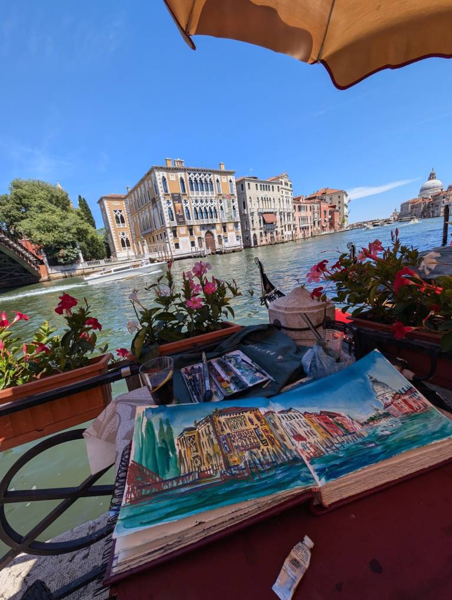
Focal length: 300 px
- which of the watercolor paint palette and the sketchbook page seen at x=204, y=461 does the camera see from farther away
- The watercolor paint palette
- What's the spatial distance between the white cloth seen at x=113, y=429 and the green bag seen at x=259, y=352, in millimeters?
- ~362 millimetres
